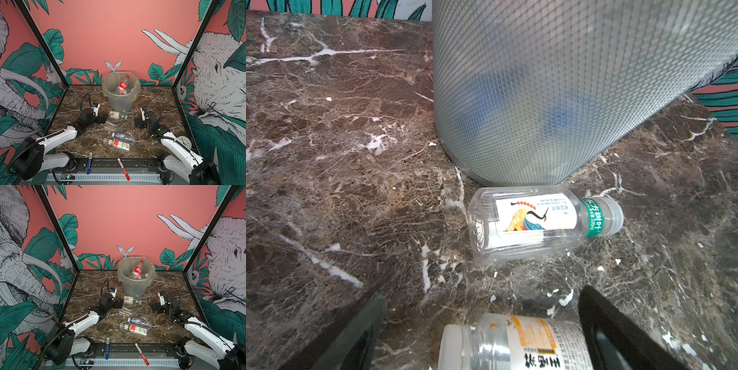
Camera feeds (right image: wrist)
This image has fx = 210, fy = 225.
Prompt: Estimate the camera's range to the bird-label bottle at pixel x=535, y=219.
A. 3.3 inches
B. 33.8 inches
C. 7.1 inches
D. 15.5 inches
Response: C

Prompt: Compared with the white-capped bottle at pixel x=513, y=346, is point x=651, y=187 closer to the camera?
A. Yes
B. No
Response: B

Prompt: please estimate depth for point x=365, y=226
A. 4.7 inches
B. 20.7 inches
C. 7.7 inches
D. 12.6 inches
Response: C

Prompt: Answer this for the image: point x=726, y=344 closer to the camera than point x=298, y=294?
A. No
B. Yes
Response: A

Prompt: Camera-to-point x=422, y=248 range?
A. 7.9 inches
B. 4.1 inches
C. 2.1 inches
Response: A

